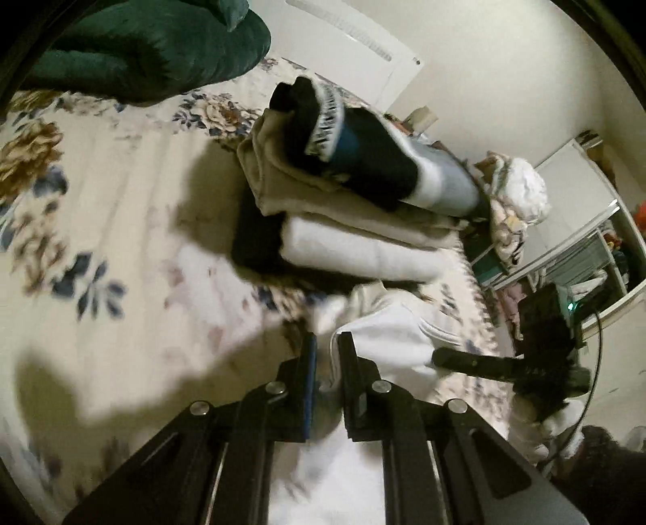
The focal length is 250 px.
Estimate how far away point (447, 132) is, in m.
1.622
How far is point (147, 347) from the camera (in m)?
0.155
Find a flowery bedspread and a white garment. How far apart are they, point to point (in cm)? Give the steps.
Flowery bedspread: pixel (128, 316), depth ≈ 15.5 cm
White garment: pixel (315, 241), depth ≈ 22.1 cm
Gap in the image plane ≈ 16.5 cm
Depth gap = 22.1 − 15.5 = 6.6 cm
Total distance = √(gap in the image plane² + depth gap²) = √(16.5² + 6.6²) = 17.8 cm
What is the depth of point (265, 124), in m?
0.211
